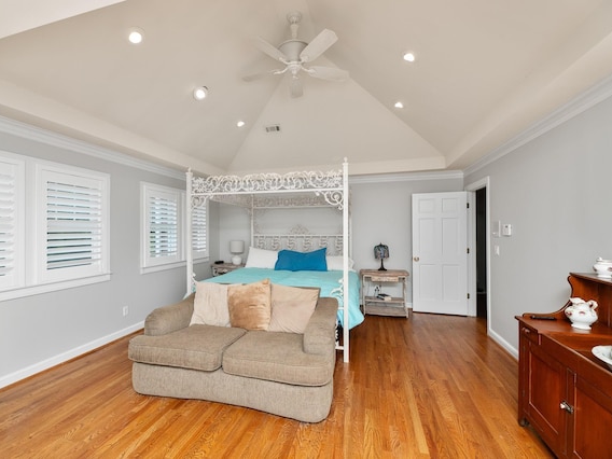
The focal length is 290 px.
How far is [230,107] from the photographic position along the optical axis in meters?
4.10

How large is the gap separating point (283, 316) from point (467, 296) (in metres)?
3.54

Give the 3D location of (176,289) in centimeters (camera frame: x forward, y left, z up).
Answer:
(476, 216, -99)

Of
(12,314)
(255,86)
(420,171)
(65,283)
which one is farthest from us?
(420,171)

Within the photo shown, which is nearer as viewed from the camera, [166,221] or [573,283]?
[573,283]

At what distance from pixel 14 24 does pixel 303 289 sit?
2.76 m

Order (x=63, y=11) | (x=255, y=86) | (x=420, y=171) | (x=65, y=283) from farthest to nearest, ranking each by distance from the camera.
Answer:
(x=420, y=171), (x=255, y=86), (x=65, y=283), (x=63, y=11)

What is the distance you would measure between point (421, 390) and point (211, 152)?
14.4ft

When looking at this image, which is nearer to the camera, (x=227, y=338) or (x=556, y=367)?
(x=556, y=367)

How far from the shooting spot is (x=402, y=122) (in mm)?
4524

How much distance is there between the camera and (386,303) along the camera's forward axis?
17.3ft

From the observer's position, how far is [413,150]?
4899mm

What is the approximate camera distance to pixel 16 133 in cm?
263

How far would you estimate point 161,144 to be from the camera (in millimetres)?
4009

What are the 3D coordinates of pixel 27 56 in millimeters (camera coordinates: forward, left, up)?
(2221, 2214, 1372)

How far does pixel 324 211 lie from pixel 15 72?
448cm

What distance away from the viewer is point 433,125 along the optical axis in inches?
160

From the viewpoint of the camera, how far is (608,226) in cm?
215

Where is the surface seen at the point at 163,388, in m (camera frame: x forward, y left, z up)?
(2.41, 1.21, -1.33)

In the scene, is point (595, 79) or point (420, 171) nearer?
point (595, 79)

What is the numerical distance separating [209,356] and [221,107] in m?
3.22

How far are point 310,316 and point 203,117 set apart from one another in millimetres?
3036

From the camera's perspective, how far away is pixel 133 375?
8.17 ft
